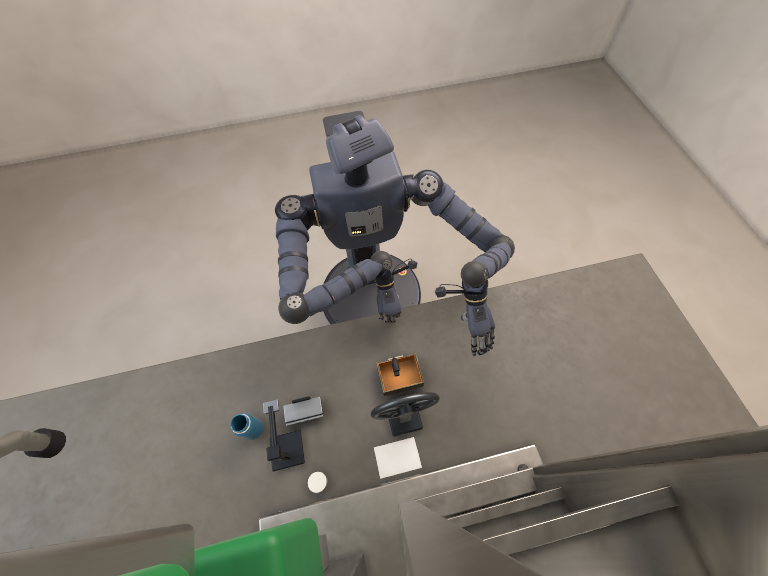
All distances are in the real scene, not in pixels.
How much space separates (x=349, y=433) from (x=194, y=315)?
1496 mm

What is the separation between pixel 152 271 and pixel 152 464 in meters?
1.59

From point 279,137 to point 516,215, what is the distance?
188.8 centimetres

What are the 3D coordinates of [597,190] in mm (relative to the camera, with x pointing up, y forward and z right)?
(675, 2619, 1477)

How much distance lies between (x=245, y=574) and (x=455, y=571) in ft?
1.42

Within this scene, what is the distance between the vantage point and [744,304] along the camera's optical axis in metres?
2.19

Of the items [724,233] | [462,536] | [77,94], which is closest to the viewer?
[462,536]

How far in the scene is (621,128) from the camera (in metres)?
2.90

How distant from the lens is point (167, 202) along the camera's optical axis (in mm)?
2679

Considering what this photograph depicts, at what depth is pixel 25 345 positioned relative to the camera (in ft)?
7.21

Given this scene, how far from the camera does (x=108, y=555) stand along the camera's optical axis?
0.30 metres

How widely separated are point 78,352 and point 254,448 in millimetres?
1666

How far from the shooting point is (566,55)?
3222mm

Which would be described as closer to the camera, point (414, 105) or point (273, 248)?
point (273, 248)

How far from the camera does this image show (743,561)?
45.3 centimetres

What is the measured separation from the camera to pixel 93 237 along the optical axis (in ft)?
8.37

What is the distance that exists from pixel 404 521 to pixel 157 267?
2.48 m

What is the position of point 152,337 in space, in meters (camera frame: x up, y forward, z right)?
(-0.287, 2.198, -1.344)

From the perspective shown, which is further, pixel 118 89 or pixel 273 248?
pixel 118 89

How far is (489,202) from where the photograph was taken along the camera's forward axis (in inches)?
102.21

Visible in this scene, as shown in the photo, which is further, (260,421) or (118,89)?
(118,89)

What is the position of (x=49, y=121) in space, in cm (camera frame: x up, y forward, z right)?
(118.9, 270.3, -238.9)

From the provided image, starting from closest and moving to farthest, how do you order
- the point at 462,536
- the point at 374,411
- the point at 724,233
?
the point at 462,536 < the point at 374,411 < the point at 724,233
